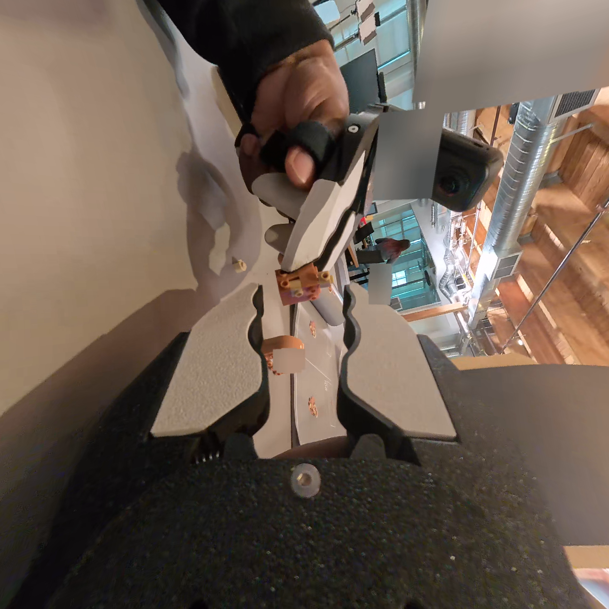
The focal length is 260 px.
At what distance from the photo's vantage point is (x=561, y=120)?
2329mm

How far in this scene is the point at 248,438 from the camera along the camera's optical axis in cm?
6.0

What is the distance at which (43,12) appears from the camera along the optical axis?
0.381ft

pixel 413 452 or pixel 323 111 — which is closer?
pixel 413 452

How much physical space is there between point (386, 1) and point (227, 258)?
695.5 cm

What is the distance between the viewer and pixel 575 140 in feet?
9.967

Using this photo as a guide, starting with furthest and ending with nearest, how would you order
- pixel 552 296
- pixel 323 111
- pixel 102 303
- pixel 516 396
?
pixel 552 296 > pixel 516 396 > pixel 323 111 > pixel 102 303

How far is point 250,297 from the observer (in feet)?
0.365

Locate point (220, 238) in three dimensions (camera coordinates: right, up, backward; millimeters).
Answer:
(-66, 52, -202)

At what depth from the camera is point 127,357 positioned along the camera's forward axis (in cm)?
11.1

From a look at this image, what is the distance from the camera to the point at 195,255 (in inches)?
6.62

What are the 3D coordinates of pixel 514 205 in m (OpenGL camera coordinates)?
(2.602, 1.225, -3.169)

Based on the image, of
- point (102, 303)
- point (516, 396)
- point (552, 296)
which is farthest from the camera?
point (552, 296)

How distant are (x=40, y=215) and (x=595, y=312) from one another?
523.2 cm

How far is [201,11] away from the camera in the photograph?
17.5 cm

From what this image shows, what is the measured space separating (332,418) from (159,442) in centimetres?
29.9

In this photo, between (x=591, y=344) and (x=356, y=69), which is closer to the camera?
(x=591, y=344)

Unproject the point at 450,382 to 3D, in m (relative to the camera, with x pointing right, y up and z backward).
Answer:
(0.043, -0.023, -0.075)

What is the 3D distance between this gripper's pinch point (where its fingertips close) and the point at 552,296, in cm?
531.5

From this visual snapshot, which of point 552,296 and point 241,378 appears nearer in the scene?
point 241,378

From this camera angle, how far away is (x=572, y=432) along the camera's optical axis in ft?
1.573

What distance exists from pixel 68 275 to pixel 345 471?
118 mm

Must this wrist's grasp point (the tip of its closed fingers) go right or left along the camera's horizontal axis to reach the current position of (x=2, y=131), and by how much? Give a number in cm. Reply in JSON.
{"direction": "left", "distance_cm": 10.7}

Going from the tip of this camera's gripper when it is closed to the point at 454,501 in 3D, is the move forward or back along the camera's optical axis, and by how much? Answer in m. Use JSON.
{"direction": "back", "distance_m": 0.097}

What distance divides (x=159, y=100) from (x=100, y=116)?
6.5cm

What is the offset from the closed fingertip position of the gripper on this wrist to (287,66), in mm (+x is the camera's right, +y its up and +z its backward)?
(-12, 163, -41)

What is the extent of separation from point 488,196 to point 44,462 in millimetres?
5872
